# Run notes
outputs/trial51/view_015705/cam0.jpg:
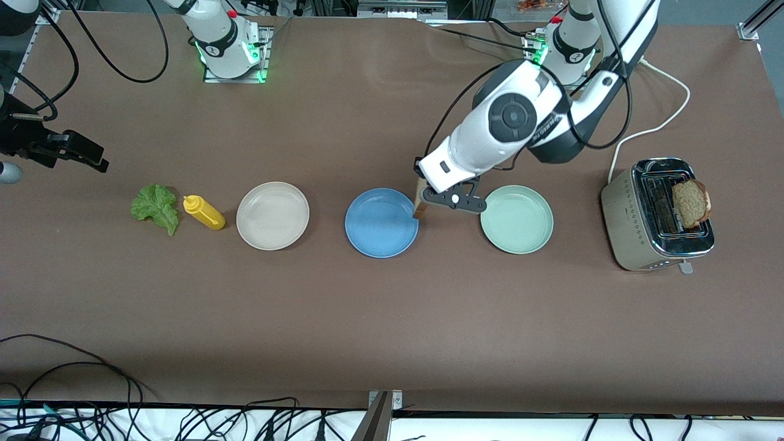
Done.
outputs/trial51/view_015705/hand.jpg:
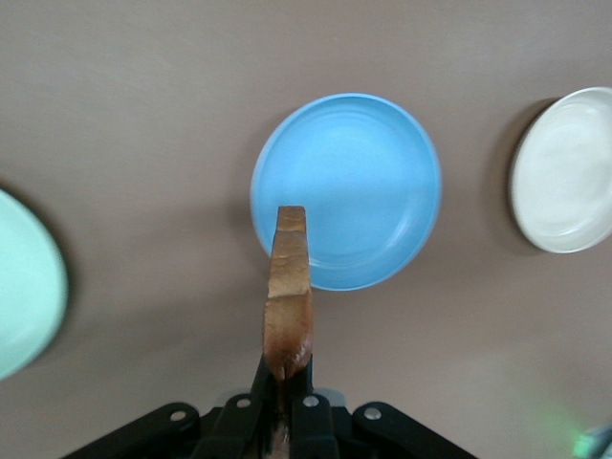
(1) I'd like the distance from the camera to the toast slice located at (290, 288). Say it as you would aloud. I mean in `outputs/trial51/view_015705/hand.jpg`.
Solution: Fifteen centimetres.
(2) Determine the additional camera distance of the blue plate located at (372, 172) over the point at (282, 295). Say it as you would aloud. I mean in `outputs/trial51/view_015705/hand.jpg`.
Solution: Twenty-five centimetres.
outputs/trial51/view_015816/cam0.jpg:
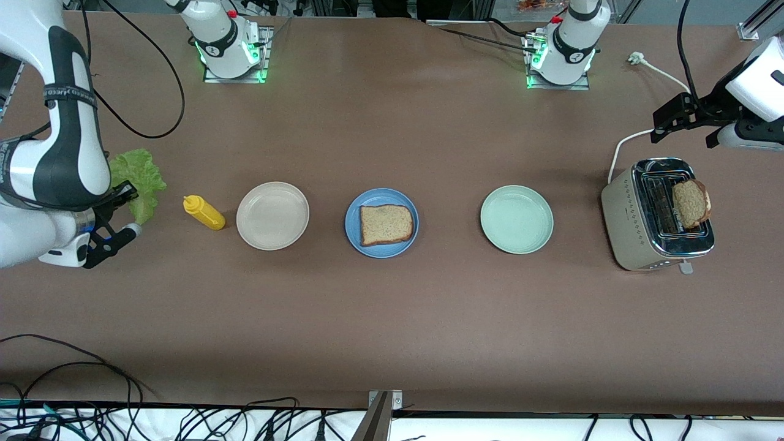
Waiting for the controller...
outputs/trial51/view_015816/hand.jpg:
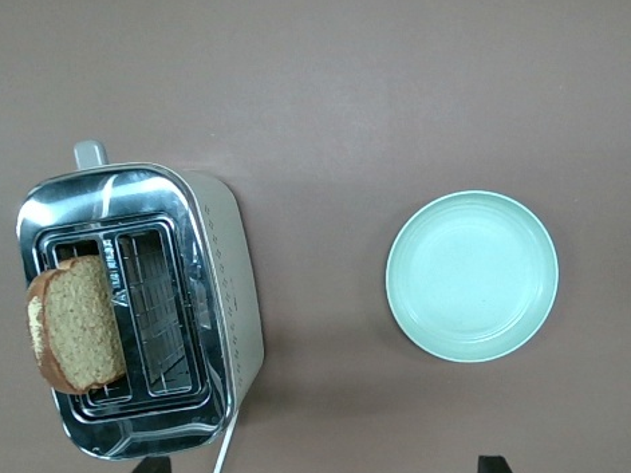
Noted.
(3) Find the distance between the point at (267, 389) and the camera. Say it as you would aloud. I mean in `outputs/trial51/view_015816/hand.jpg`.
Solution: Sixty-three centimetres.
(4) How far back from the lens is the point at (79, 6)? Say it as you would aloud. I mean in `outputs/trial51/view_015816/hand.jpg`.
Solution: Sixty-one centimetres.
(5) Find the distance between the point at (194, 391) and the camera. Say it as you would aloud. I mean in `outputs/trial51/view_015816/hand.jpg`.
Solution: Forty-four centimetres.
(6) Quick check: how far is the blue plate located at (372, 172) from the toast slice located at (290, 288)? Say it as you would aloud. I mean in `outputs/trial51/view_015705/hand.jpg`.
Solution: Twenty-seven centimetres.
